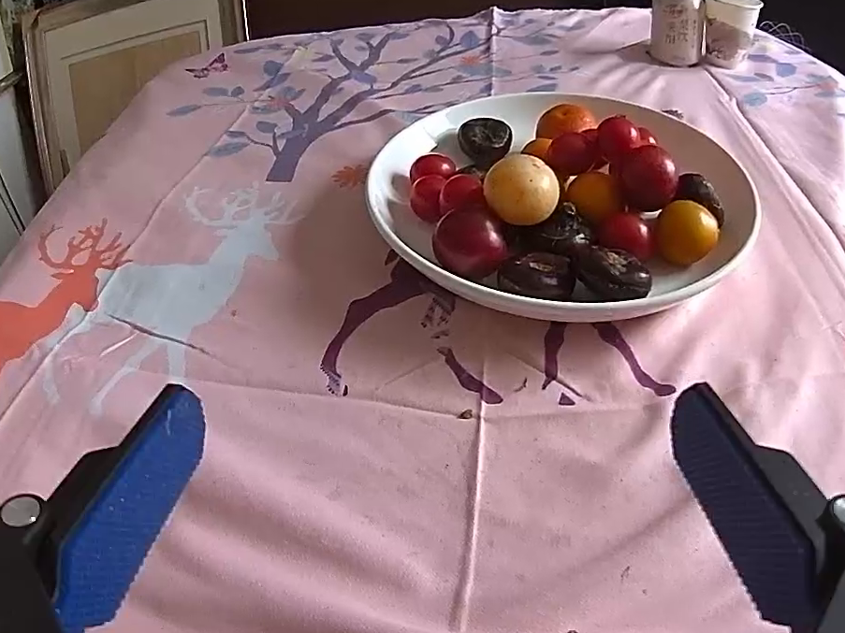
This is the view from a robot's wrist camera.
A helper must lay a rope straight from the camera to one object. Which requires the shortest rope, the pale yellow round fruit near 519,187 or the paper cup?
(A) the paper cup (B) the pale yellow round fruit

B

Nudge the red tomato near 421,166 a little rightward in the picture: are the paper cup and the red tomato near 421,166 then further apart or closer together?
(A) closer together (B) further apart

A

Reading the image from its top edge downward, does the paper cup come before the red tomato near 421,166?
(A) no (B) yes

B

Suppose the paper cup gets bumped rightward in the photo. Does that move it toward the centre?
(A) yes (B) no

B

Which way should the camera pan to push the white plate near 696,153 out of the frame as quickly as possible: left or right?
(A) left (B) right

A

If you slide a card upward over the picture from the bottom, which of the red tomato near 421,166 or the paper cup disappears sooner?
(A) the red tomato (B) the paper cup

A

